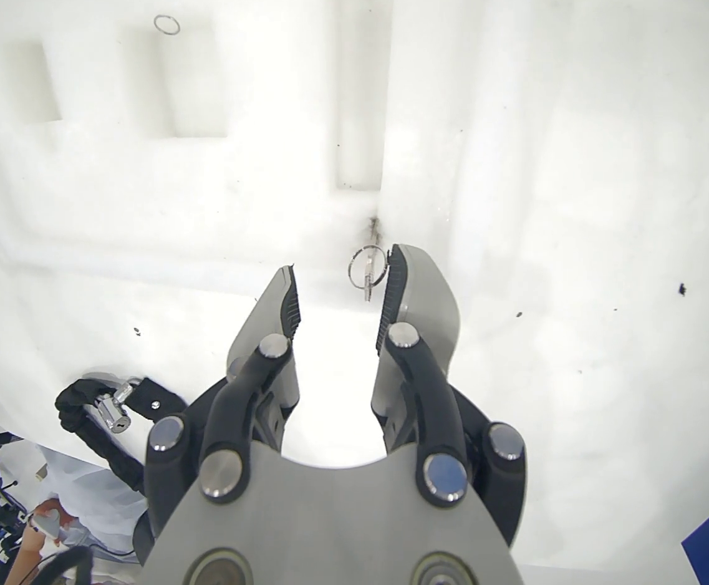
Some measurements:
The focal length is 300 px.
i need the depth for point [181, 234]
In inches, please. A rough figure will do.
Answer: 7
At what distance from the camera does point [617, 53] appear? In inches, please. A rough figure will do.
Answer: 4
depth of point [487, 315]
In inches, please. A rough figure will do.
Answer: 8
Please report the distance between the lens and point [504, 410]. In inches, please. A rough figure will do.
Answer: 9
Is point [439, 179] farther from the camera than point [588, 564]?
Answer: No
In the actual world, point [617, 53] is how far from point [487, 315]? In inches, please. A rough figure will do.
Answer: 6
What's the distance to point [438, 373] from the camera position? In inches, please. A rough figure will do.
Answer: 3
